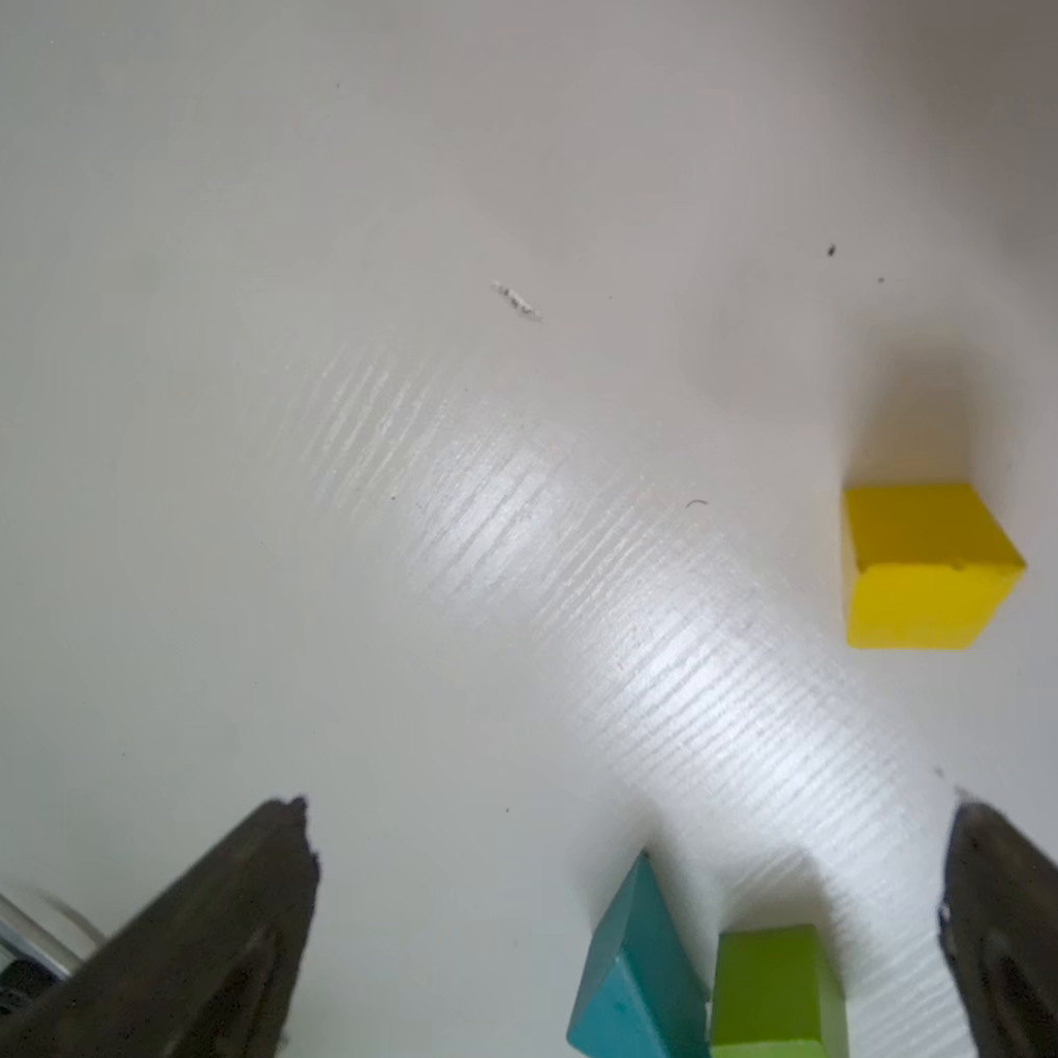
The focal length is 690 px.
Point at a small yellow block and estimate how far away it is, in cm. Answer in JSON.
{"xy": [930, 555], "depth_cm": 13.4}
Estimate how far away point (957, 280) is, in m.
0.145
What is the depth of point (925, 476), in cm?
15.8
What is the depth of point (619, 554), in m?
0.179
